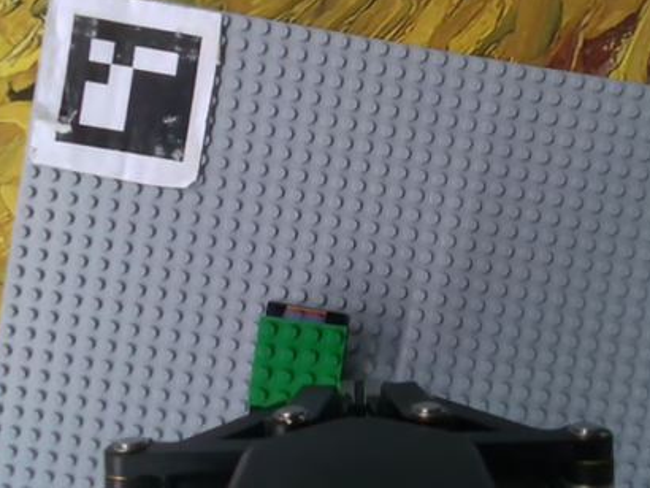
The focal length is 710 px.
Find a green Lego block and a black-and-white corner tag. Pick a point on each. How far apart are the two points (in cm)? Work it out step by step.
Green Lego block: pixel (298, 347), depth: about 26.4 cm
Black-and-white corner tag: pixel (130, 54), depth: about 28.2 cm
Gap across the image: about 13.0 cm
Depth gap = 28.2 - 26.4 = 1.8 cm
Distance = sqrt(gap across the image^2 + depth gap^2) = sqrt(13.0^2 + 1.8^2) = 13.1 cm
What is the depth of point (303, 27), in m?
0.284
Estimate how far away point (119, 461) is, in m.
0.117
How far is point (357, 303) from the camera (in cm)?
28.7
